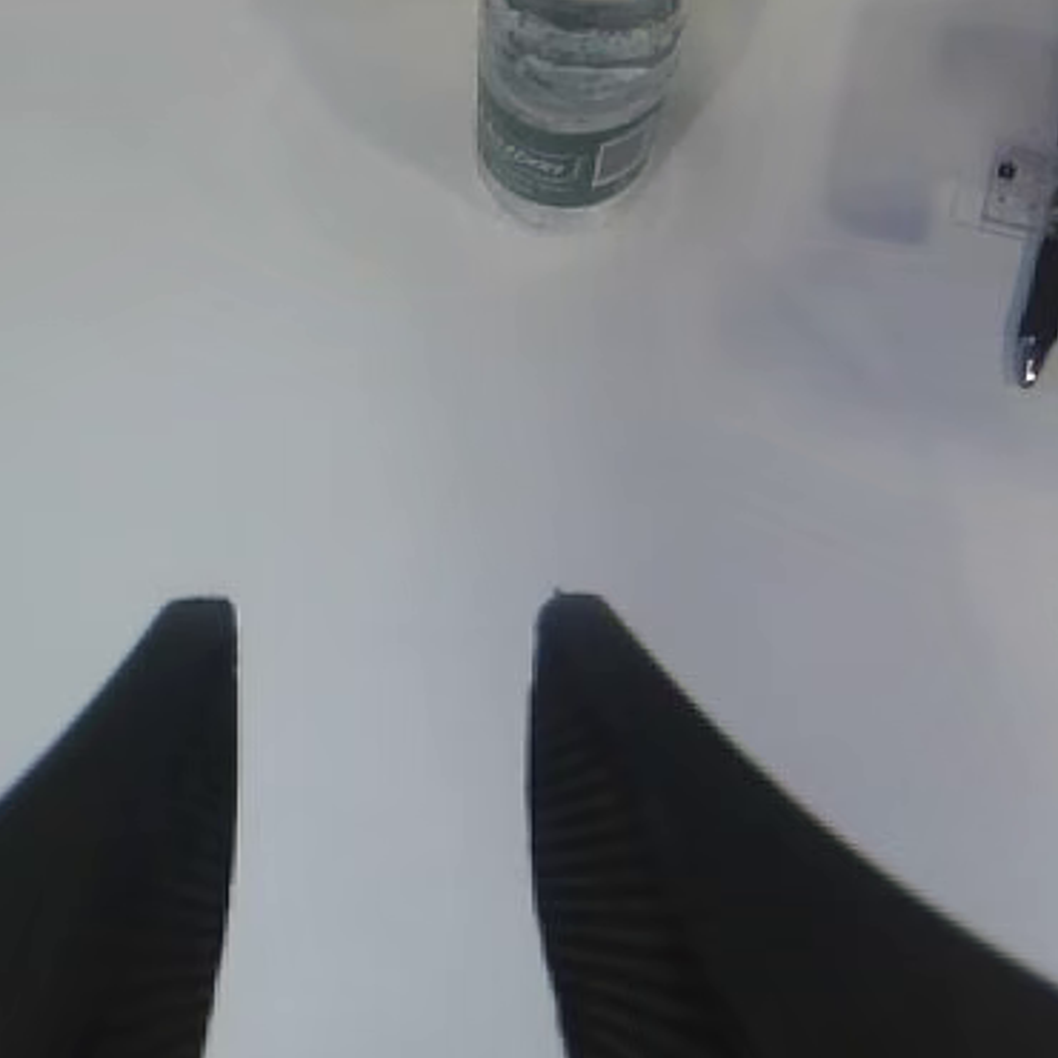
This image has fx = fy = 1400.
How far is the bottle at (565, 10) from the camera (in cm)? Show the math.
True span ≈ 5.4 cm
Edge pixels: (481, 10), (681, 10)
Span in the image = 681 - 481 = 200 px
Distance = focal length * true span / span in the image = 1400 * 5.4 / 200 = 37.8 cm
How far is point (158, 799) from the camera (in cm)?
8.5
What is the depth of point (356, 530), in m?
0.460
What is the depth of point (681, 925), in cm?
7.3
